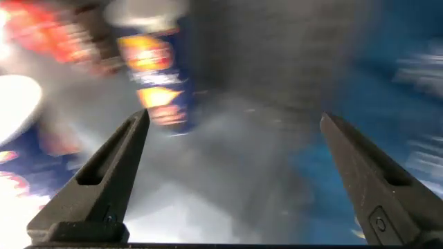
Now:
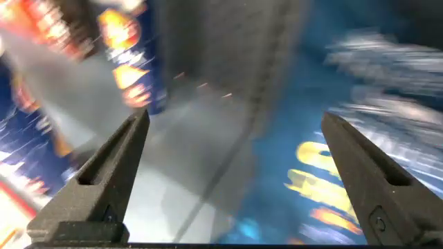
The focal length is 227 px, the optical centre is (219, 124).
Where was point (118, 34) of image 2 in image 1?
[146, 57]
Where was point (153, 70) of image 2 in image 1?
[186, 91]
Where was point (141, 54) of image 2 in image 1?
[174, 76]
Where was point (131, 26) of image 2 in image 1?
[163, 50]
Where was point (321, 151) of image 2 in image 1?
hidden
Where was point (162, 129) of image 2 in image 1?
[193, 147]
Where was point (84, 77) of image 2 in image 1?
[112, 96]
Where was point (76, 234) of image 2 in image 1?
on the gripper
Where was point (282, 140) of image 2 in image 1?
hidden
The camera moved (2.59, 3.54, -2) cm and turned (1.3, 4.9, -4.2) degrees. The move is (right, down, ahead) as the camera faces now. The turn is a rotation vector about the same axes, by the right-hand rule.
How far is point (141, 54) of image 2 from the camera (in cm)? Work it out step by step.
Match in image 1: (174, 76)
Lens distortion: small
With the camera's turn undone = (174, 76) rotated by (-1.3, -4.9, 4.2) degrees = (157, 77)
Parallax in y = 77 - 54 = 23 px
Pixels from centre = 77 - 124 = -47 px
Depth = (focal length · move down - pixels from centre · move ahead) / parallax = (227 · 3.54 - (-47) · (-2)) / 23 = (803.58 - 94) / 23 = 709.58 / 23 = 30.9 cm
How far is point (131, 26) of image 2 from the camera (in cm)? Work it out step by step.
Match in image 1: (163, 50)
Lens distortion: small
With the camera's turn undone = (163, 50) rotated by (-1.3, -4.9, 4.2) degrees = (148, 49)
Parallax in y = 49 - 26 = 23 px
Pixels from centre = 49 - 124 = -75 px
Depth = (focal length · move down - pixels from centre · move ahead) / parallax = (227 · 3.54 - (-75) · (-2)) / 23 = (803.58 - 150) / 23 = 653.58 / 23 = 28.4 cm
